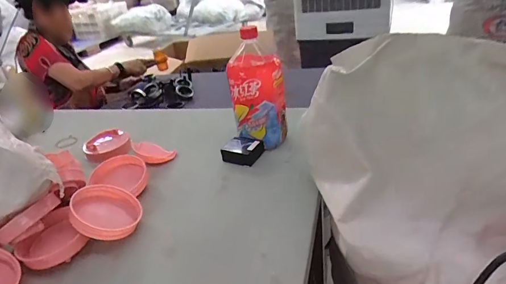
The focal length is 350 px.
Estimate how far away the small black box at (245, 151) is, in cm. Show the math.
Edge pixels: (220, 148), (262, 154)
Physical size ≈ 7.6 cm
Size in the image = √((262 − 220)² + (154 − 148)²) = 42 px
Depth = focal length × physical size ÷ size in the image = 350 × 7.6 ÷ 42 = 63.3 cm
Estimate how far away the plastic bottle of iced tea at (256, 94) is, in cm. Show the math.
Edge pixels: (247, 25), (268, 149)
Physical size ≈ 23.3 cm
Size in the image = √((268 − 247)² + (149 − 25)²) = 126 px
Depth = focal length × physical size ÷ size in the image = 350 × 23.3 ÷ 126 = 64.7 cm
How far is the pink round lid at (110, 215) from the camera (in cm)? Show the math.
Edge pixels: (69, 213), (142, 213)
Physical size ≈ 10.7 cm
Size in the image = 142 − 69 = 73 px
Depth = focal length × physical size ÷ size in the image = 350 × 10.7 ÷ 73 = 51.3 cm
